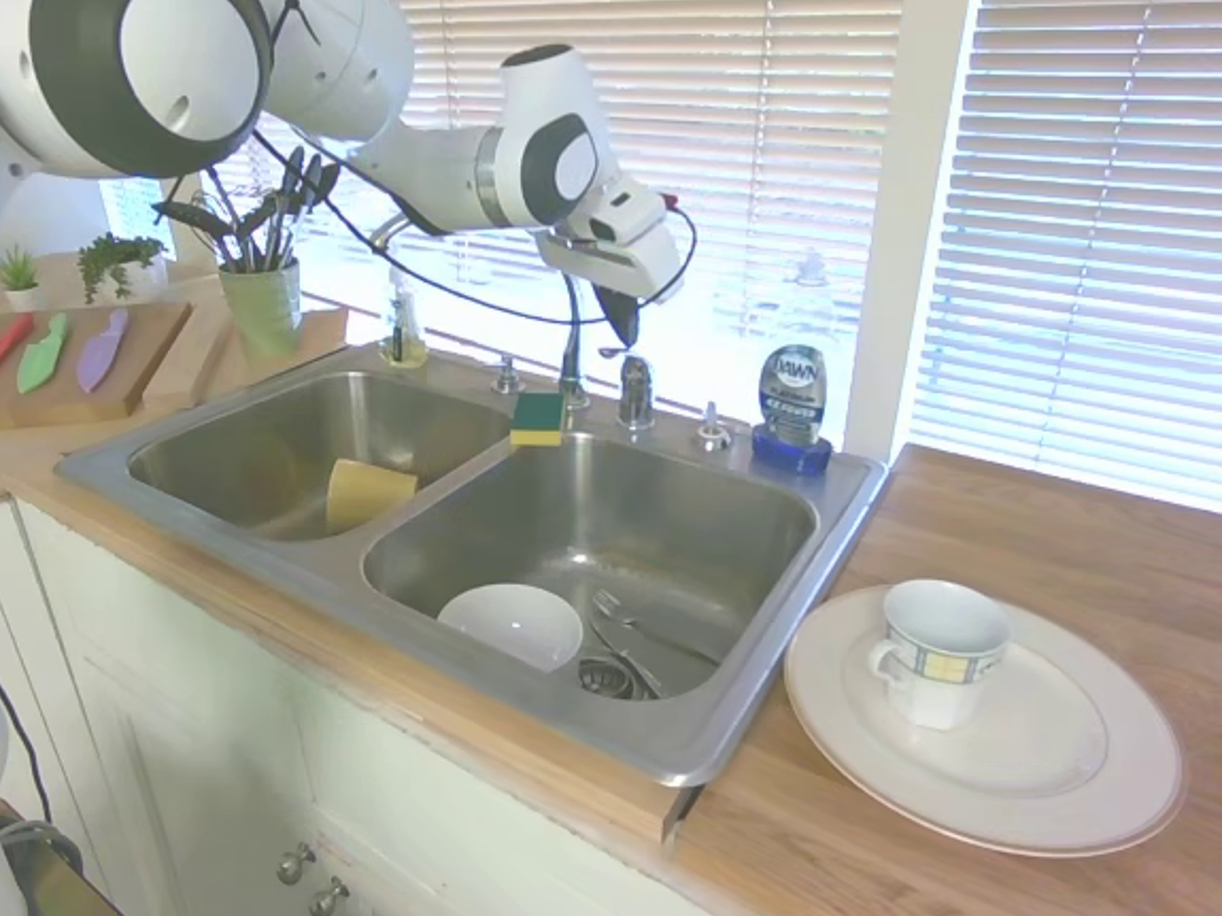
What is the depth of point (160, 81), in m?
0.352
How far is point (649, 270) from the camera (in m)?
0.800
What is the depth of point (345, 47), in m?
0.492
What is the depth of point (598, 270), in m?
0.880
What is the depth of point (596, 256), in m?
0.868
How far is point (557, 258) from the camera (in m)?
0.931
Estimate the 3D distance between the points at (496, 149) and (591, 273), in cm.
22.2
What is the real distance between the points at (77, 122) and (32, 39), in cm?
3.5
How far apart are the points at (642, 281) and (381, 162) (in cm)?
28.0
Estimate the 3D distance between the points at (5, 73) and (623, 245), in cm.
52.6
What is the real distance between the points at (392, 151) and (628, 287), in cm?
28.0
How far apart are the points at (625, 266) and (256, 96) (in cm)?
49.1
